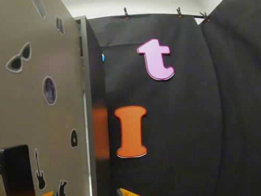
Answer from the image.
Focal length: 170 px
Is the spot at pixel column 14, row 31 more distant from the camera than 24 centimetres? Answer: no
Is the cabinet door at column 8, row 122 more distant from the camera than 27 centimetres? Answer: no
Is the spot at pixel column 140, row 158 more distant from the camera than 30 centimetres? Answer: yes
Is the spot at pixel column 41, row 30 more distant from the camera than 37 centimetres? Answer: no
